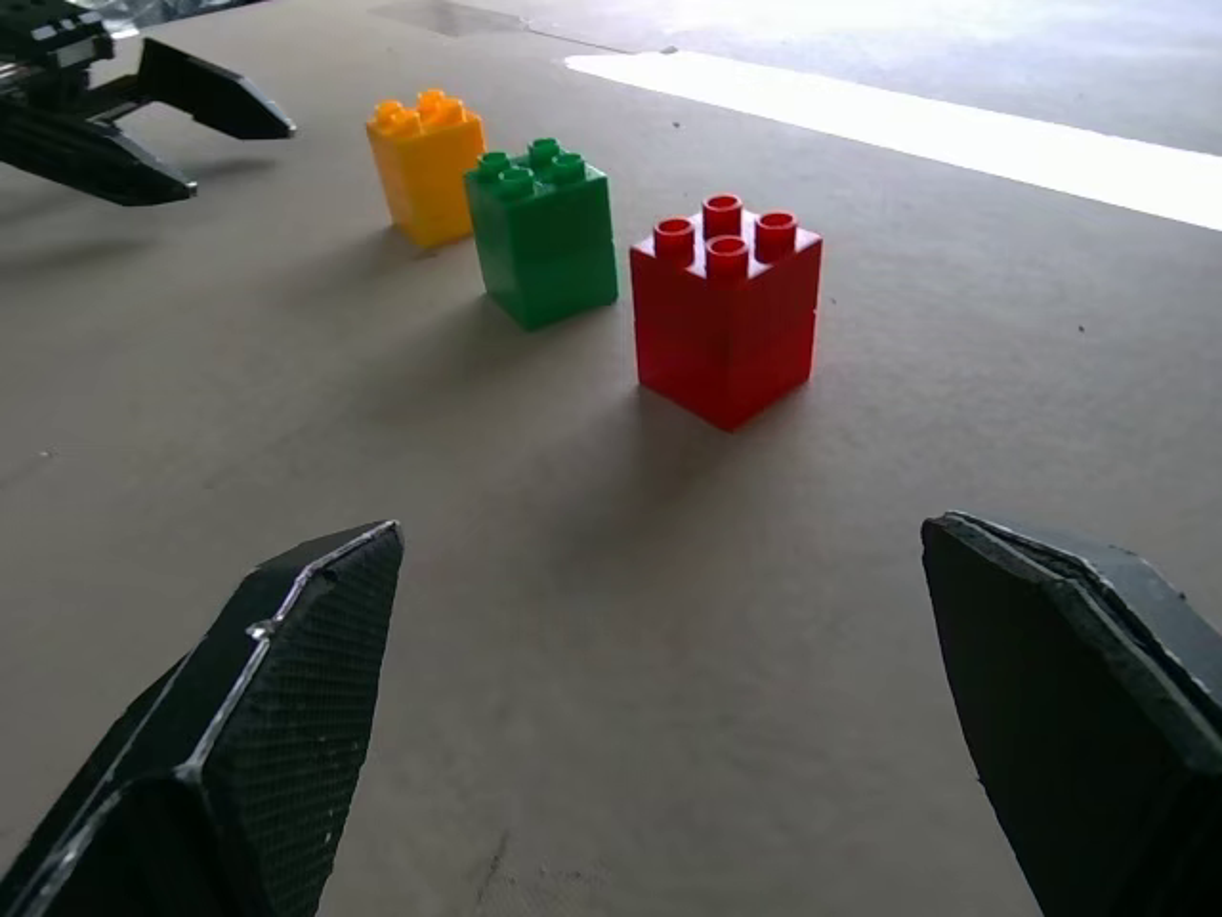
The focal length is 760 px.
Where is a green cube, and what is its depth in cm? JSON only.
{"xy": [541, 205], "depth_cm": 20.1}
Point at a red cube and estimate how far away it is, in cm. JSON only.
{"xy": [722, 276], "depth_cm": 15.8}
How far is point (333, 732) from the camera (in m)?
0.08
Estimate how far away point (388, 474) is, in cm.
17.6
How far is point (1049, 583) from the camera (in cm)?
7.1
